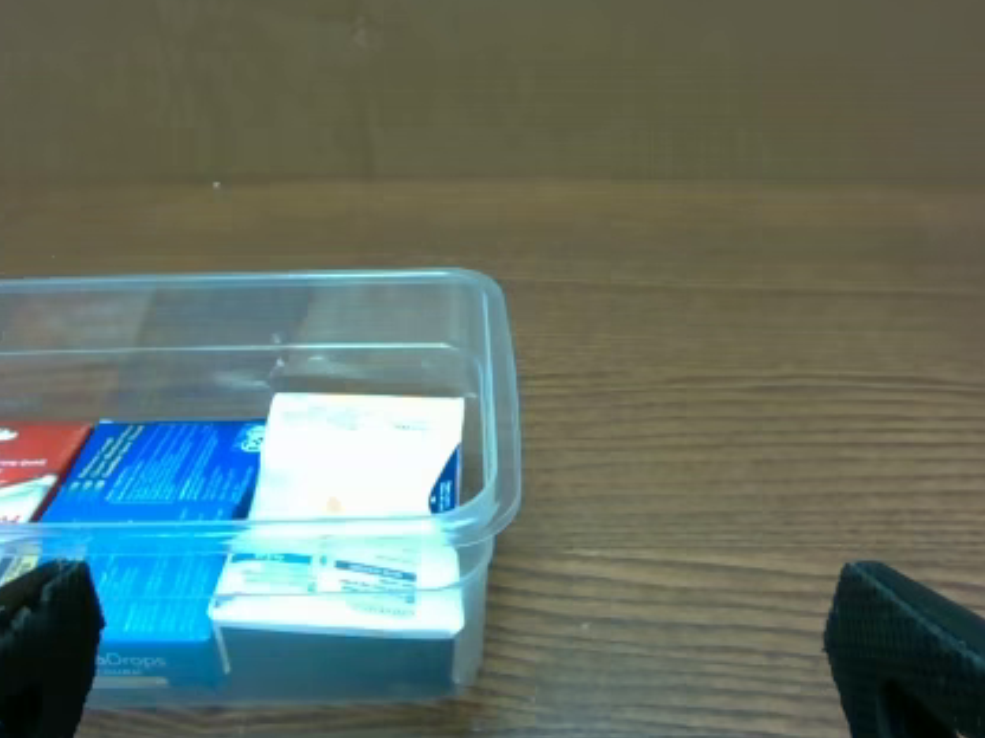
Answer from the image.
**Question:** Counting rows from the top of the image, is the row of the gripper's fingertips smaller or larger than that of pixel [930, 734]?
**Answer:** Smaller

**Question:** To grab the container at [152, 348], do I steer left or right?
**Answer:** Left

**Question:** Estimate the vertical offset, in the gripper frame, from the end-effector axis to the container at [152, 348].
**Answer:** Down by 2.9 inches

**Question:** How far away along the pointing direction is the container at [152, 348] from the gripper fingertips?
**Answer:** About 8.6 inches

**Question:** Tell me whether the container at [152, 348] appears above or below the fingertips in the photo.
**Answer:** Above

